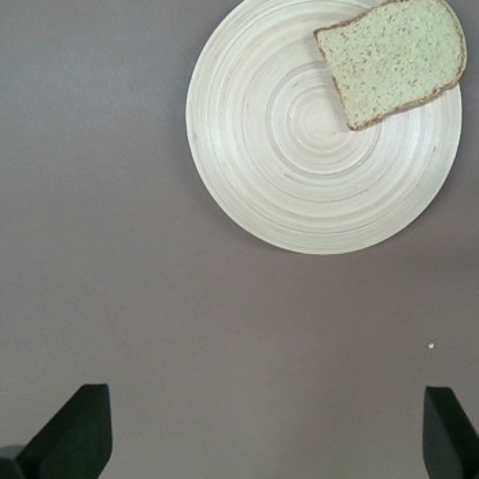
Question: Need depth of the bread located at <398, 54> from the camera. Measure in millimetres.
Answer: Looks like 560 mm.

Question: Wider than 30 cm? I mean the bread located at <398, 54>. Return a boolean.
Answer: false

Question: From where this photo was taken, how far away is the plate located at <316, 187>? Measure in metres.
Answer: Around 0.627 m.

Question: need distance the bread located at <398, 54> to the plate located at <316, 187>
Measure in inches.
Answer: Just about 6.9 in.

